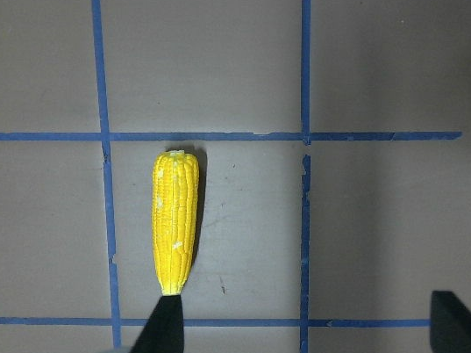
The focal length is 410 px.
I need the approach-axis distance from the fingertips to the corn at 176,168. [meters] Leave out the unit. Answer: 0.286
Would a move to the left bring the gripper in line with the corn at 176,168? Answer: yep
